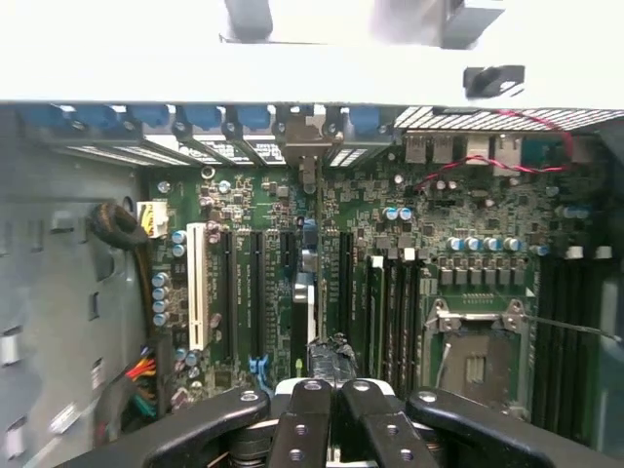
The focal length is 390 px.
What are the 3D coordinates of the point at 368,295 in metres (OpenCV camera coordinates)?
(0.040, 0.040, 0.269)

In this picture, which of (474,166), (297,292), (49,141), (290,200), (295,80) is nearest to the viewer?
(295,80)

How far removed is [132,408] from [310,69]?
0.736 ft

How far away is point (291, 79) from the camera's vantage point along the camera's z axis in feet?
0.37

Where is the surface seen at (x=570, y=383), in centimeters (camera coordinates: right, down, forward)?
(19.1, 10.7, 27.9)

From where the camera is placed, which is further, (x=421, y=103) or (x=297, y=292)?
(x=297, y=292)

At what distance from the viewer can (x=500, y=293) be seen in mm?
274

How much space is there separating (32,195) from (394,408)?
0.545 feet

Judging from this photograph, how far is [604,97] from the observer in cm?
11.5

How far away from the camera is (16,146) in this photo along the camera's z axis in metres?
0.15

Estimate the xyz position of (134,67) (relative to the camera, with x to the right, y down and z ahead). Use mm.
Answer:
(-52, -50, 112)

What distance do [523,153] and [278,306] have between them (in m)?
0.20

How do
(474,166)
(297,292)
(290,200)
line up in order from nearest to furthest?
1. (297,292)
2. (474,166)
3. (290,200)

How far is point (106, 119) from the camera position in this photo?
0.15 m

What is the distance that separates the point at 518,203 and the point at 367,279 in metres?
0.12

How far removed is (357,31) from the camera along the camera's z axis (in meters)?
0.27

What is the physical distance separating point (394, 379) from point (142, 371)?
170 millimetres

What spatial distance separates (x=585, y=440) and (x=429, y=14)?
0.33 meters

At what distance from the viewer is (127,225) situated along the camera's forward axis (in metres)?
0.22

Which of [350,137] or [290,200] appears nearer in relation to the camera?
[350,137]

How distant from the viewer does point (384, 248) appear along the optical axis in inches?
10.48

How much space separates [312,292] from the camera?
0.656 ft

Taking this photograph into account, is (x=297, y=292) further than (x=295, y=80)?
Yes
